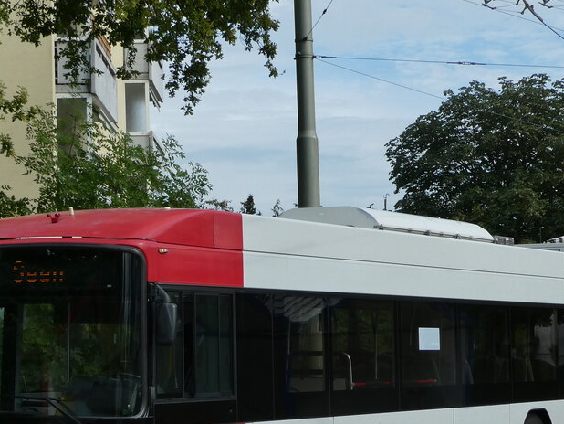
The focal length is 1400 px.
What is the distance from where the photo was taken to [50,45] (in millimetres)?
28460

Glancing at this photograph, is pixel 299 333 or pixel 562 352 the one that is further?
pixel 562 352

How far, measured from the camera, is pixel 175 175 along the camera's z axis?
21783 mm

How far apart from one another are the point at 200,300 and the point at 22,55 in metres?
18.1

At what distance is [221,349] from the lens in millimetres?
11589

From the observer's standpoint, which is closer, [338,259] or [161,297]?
[161,297]

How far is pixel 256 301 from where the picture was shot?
1207 cm

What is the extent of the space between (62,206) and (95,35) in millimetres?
2582

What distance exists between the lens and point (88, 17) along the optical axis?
2127cm

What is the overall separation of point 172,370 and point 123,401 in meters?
0.52

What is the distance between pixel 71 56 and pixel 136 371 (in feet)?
37.4

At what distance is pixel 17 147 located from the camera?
92.9 ft

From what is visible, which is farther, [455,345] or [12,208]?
[12,208]

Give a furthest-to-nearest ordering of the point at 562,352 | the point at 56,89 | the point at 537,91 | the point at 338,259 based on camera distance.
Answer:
the point at 537,91, the point at 56,89, the point at 562,352, the point at 338,259

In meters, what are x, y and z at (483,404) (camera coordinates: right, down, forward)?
(2.22, 2.12, 15.33)

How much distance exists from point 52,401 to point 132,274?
3.81 feet

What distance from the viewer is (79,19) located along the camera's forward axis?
821 inches

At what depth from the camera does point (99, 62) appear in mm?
28605

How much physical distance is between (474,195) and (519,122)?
11.1 ft

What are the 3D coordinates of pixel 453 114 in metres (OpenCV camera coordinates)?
(6.27, -3.56, 51.10)

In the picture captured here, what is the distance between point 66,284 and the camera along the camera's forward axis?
36.3ft

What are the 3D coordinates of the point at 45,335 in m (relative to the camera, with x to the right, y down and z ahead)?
(-1.85, 0.97, 10.98)

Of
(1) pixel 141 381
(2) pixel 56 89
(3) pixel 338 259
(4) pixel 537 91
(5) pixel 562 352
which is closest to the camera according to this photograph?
(1) pixel 141 381
